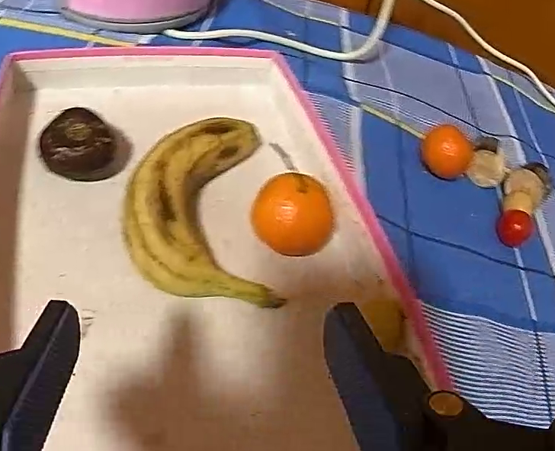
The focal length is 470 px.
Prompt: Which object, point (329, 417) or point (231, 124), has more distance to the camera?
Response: Point (231, 124) lies farther out.

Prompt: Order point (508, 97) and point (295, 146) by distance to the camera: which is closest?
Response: Point (295, 146), I think.

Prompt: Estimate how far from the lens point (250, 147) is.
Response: About 27 cm from the camera.

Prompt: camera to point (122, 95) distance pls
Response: Somewhere near 29 cm.

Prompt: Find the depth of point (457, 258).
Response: Looks like 28 cm.

